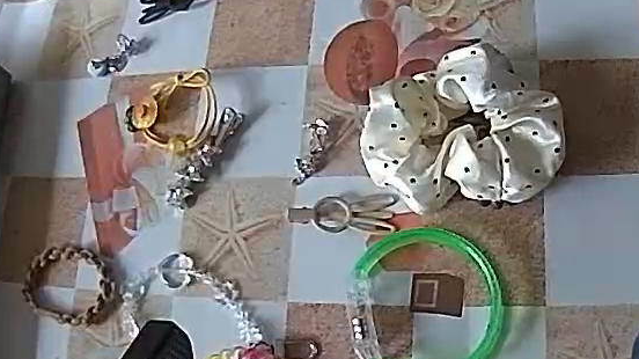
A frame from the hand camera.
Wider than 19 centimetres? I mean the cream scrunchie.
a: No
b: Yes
a
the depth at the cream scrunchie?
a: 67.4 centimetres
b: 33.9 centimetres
b
